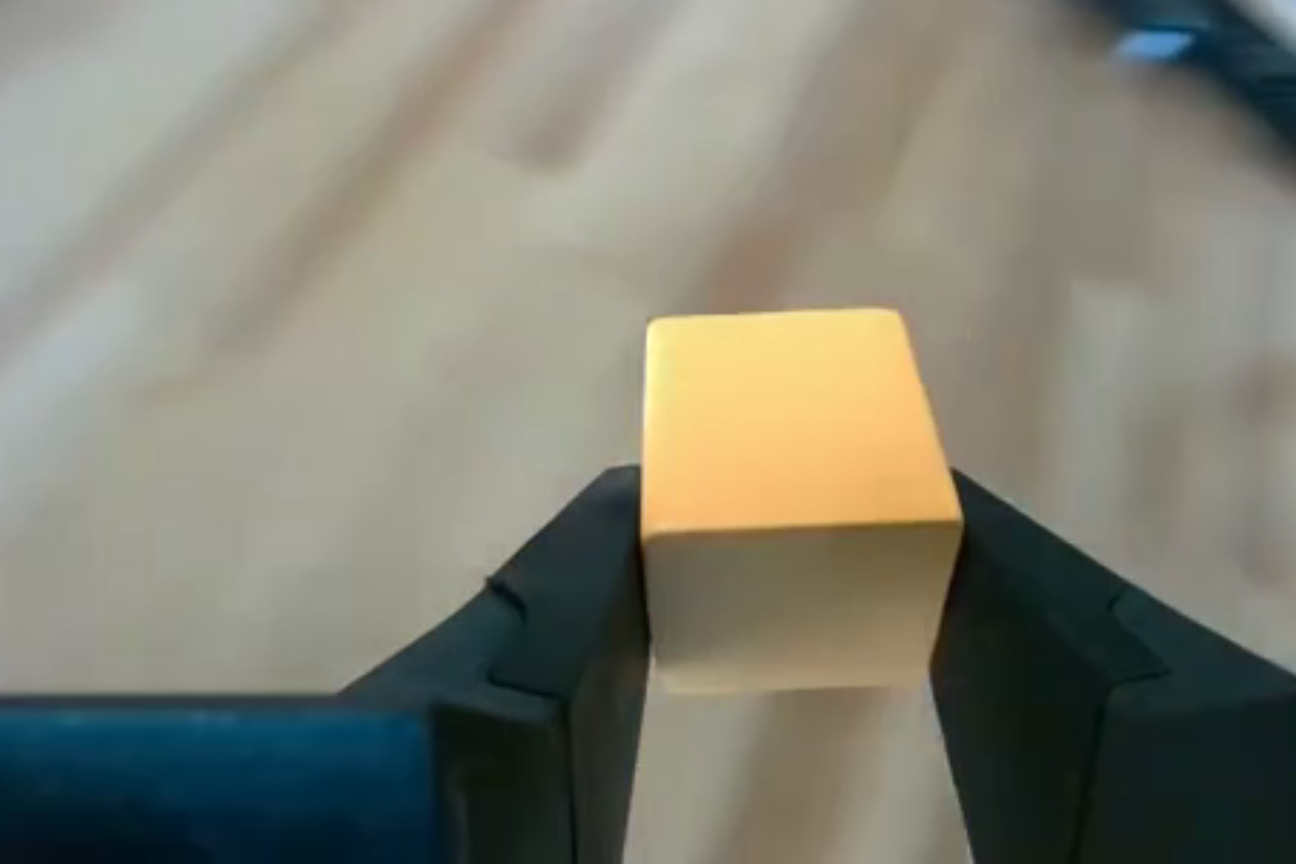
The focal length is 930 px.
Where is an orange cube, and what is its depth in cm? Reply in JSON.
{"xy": [802, 522], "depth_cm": 8.5}
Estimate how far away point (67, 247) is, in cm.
25.1
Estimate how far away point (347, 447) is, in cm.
26.2
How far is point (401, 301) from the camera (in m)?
0.286
